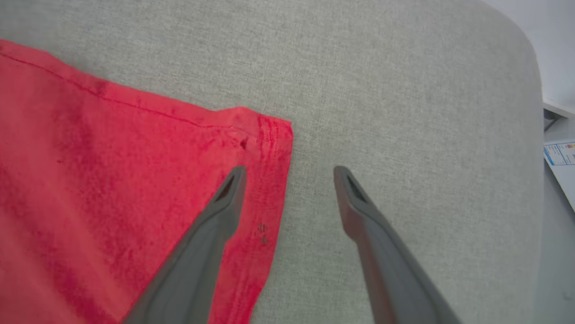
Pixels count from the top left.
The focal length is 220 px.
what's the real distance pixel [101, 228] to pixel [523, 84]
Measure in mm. 389 millimeters
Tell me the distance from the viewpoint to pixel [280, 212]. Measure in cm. 15 centimeters
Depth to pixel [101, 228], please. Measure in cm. 13 centimeters
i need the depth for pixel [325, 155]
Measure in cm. 16 centimeters
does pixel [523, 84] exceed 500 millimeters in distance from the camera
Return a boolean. false
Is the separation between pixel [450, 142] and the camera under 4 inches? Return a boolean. false
